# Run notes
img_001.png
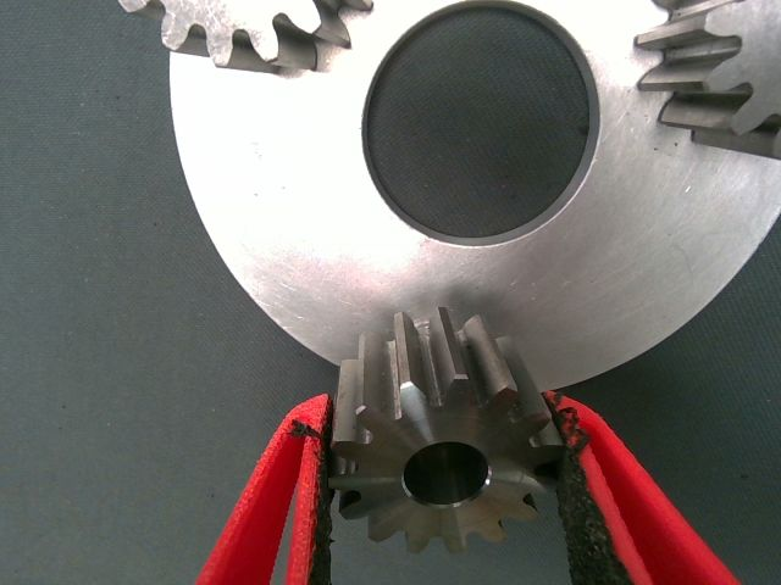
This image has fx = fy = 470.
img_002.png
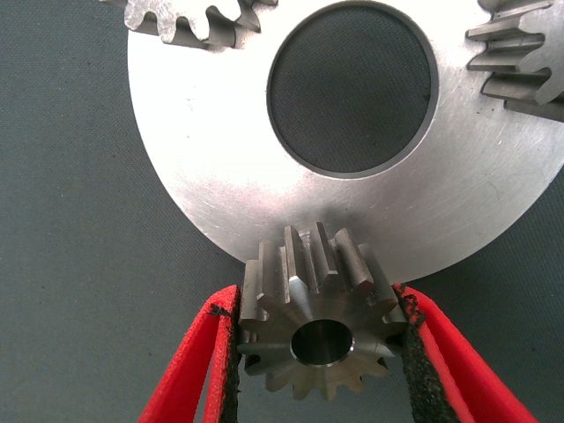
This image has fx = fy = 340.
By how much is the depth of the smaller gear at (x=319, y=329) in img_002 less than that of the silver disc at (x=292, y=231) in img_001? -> 30 mm.
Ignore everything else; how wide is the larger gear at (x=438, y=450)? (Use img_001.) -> 39 mm.
